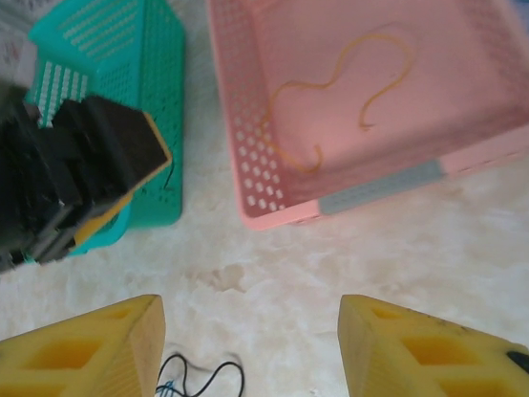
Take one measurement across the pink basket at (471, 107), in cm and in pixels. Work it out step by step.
True span ≈ 22.2 cm
Edges: (220, 88), (526, 37)
Span in the image = √((526 - 220)² + (88 - 37)²) = 310 px
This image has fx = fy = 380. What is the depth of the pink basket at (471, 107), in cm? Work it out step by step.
Distance from the camera = focal length · true span / span in the image = 380 · 22.2 / 310 = 27.2 cm
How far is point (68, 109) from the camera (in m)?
0.196
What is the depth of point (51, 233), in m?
0.184
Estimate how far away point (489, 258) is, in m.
0.263
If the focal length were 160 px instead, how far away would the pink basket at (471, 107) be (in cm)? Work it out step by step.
Distance from the camera = focal length · true span / span in the image = 160 · 22.2 / 310 = 11.5 cm
